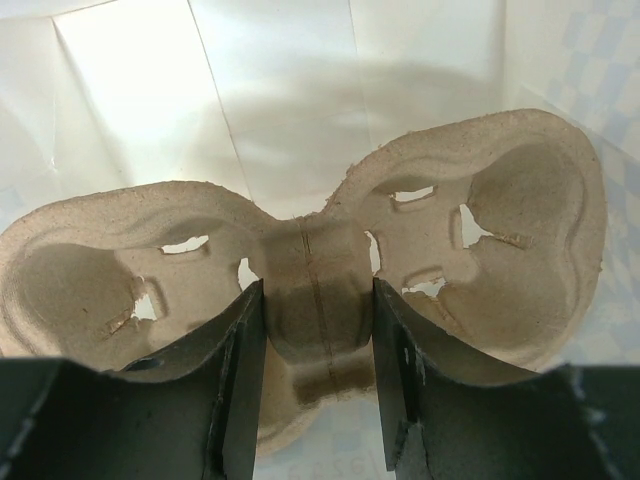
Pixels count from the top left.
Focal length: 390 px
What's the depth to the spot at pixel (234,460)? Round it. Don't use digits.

nine centimetres

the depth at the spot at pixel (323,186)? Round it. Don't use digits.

thirty-two centimetres

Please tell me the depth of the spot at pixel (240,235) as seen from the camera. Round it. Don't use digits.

fourteen centimetres

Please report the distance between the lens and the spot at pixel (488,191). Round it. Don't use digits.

sixteen centimetres

